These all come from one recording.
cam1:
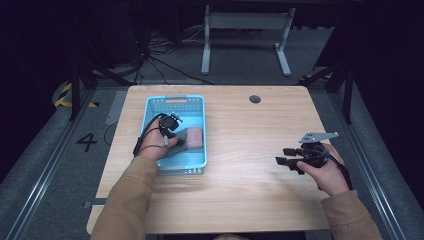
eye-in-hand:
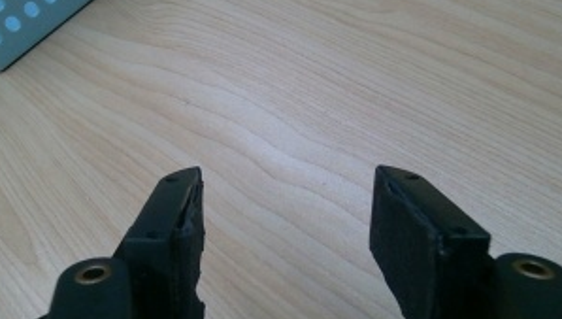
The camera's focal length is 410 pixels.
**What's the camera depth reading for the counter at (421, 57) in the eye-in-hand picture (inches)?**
9 inches

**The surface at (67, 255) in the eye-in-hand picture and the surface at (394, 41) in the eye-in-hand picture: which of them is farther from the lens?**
the surface at (394, 41) in the eye-in-hand picture

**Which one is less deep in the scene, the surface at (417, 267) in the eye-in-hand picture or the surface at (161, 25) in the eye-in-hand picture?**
the surface at (417, 267) in the eye-in-hand picture

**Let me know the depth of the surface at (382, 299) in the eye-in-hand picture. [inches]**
7 inches

